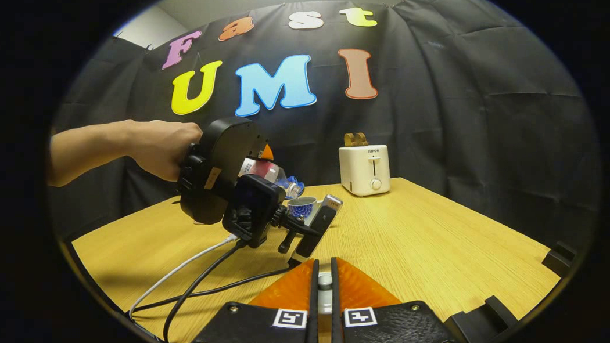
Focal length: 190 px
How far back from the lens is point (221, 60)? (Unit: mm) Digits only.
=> 739
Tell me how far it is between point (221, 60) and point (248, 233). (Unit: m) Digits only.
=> 1.010
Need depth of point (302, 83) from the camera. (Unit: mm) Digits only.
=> 740
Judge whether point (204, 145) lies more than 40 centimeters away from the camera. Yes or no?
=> no
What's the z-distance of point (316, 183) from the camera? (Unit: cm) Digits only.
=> 82.2
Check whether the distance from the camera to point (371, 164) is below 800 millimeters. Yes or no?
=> yes
